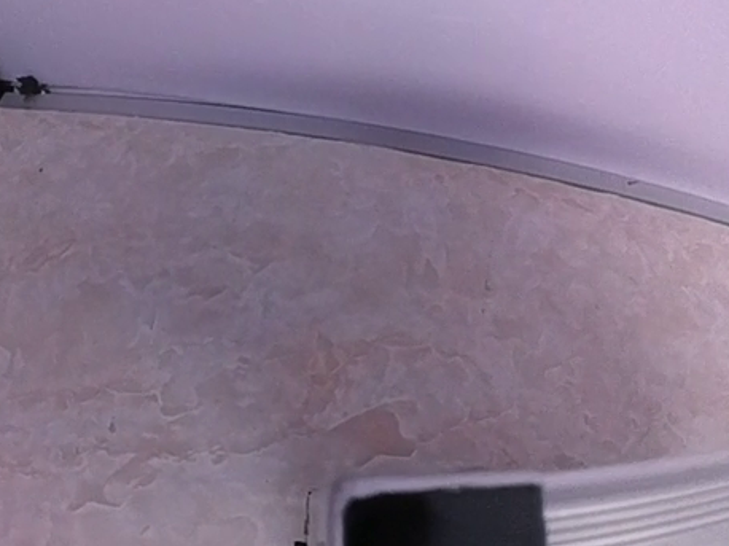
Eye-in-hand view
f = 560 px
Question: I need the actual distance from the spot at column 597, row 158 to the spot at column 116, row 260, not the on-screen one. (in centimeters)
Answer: 34.8

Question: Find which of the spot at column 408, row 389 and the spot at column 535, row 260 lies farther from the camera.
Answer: spot at column 535, row 260

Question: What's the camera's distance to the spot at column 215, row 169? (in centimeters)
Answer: 35.3

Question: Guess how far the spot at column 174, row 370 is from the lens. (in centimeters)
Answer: 28.4

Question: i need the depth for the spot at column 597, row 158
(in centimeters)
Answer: 40.3

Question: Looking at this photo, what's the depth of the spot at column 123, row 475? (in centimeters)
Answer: 25.2

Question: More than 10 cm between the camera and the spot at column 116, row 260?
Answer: Yes.

